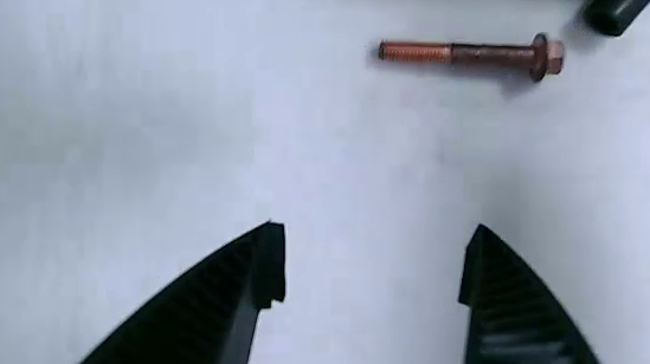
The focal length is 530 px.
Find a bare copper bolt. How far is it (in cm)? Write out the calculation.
Pixel: (471, 54)
Endpoints: (414, 63), (564, 56)
Size in pixels = sqrt((564 - 414)**2 + (63 - 56)**2) = 150 px
Real size ~ 6.0 cm
Distance from the camera = focal length * real size / size in pixels = 530 * 6.0 / 150 = 21.2 cm
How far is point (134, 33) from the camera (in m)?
0.24
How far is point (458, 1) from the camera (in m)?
0.24
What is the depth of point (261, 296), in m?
0.12
